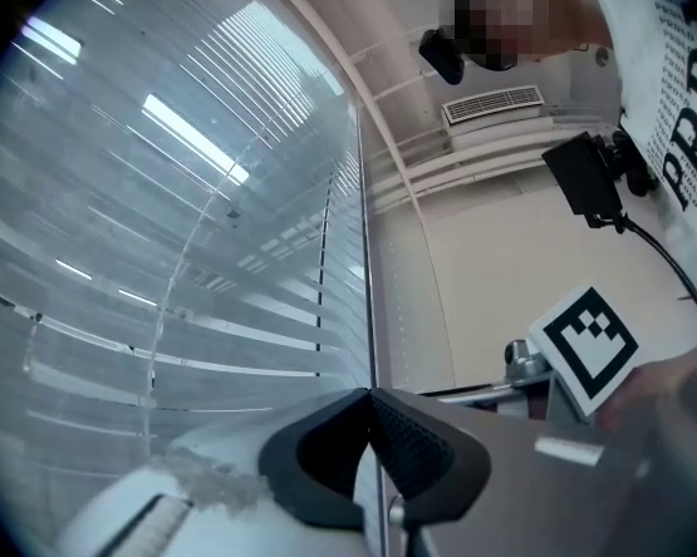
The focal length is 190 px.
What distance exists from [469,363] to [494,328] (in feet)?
0.997

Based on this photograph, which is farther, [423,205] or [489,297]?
[423,205]

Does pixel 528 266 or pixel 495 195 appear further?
pixel 495 195

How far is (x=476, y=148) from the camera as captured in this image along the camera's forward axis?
1152 mm

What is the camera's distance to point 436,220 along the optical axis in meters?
1.615

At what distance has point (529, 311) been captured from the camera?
99.9 cm

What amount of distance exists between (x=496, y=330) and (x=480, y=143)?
1456mm

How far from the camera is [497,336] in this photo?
1.048 meters

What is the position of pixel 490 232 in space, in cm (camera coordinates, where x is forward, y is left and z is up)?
(134.0, -118.3, 39.8)

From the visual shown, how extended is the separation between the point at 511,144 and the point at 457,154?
514 millimetres

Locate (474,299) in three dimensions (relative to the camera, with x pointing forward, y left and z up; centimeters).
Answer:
(121.7, -91.4, -14.7)

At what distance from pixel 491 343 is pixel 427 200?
1427mm

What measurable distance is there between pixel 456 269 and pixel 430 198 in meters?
0.823

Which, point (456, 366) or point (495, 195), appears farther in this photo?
point (495, 195)

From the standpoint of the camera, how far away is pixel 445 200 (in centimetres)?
165.8

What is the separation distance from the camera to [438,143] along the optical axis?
1.420 meters

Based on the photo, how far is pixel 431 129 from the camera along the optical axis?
1368 millimetres

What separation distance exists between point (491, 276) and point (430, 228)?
2.212ft

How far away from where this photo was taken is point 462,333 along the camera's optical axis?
1164 mm

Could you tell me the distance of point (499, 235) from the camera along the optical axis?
129.7 centimetres

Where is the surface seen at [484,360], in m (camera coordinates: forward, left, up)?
(1.032, -0.904, -0.549)
